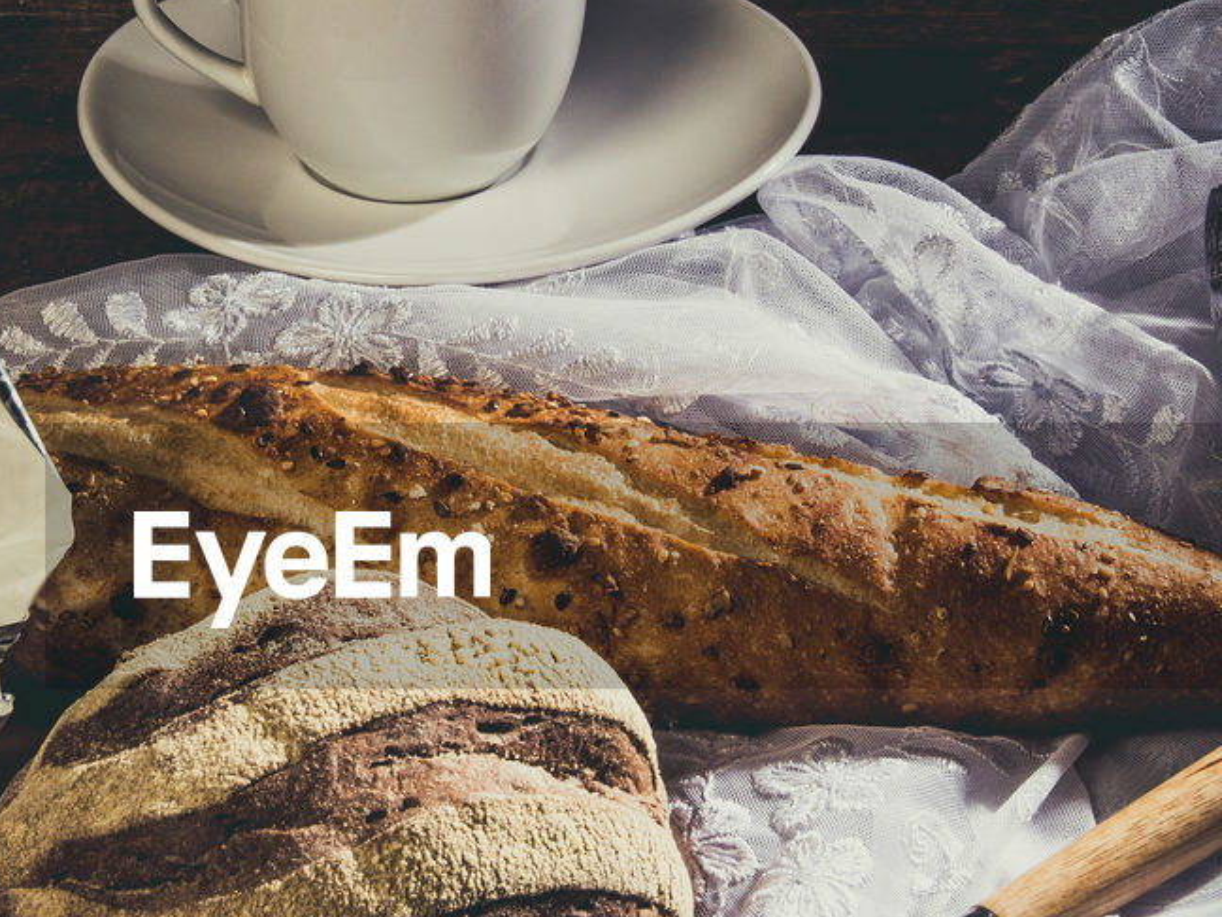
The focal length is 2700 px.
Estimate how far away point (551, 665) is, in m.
0.522
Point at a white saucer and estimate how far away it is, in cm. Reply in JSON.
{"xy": [564, 208], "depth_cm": 67.8}
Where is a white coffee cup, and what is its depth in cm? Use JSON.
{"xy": [391, 31], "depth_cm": 63.3}
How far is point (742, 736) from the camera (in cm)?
56.8
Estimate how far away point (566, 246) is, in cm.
66.2
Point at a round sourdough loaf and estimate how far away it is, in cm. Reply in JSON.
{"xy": [330, 891], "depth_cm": 48.1}
